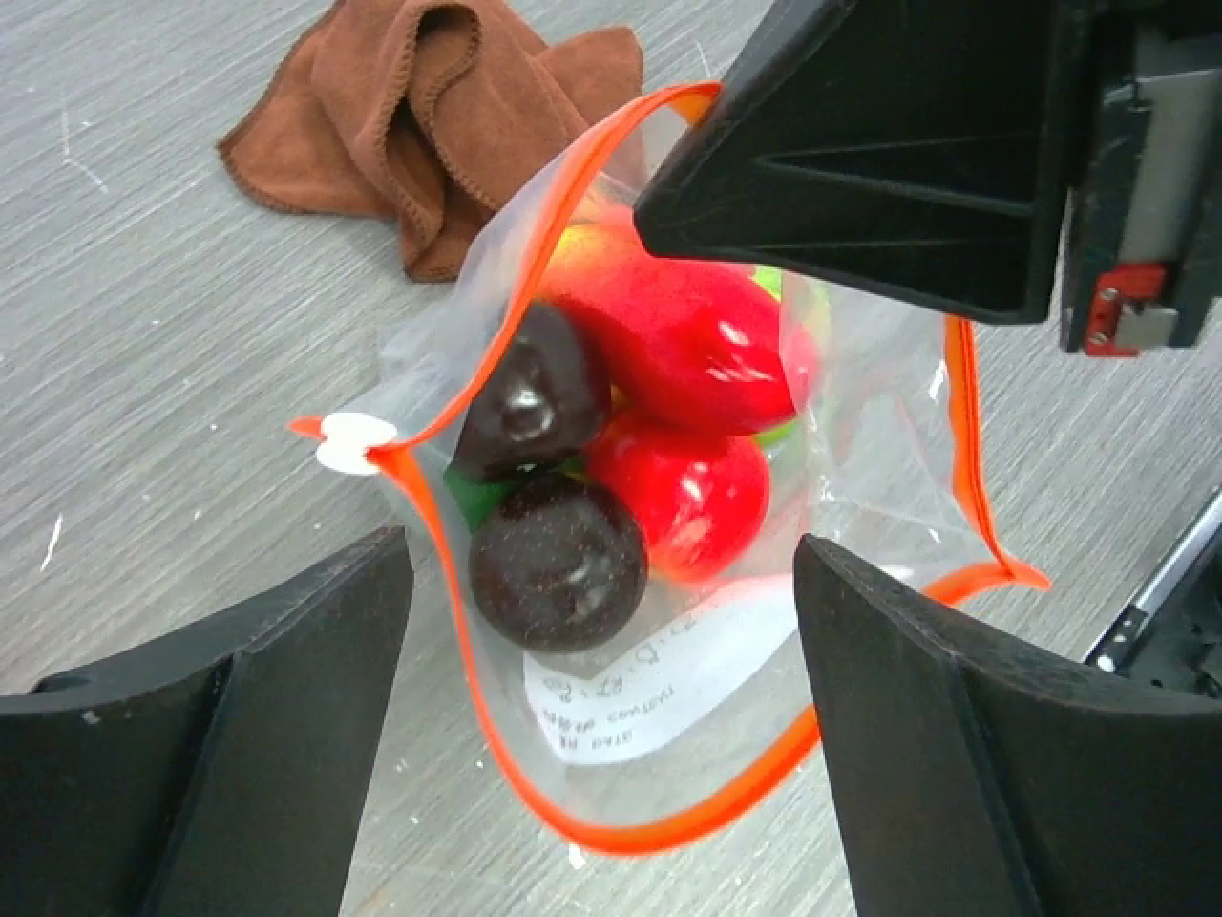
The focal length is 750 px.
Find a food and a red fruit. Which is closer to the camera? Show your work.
Food: at (558, 553), depth ~ 25.0 cm
Red fruit: at (694, 488), depth ~ 28.4 cm
Compare the depths: 25.0 < 28.4
Answer: food
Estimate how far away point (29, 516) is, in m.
0.333
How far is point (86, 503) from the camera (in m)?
0.338
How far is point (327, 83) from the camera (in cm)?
37.1
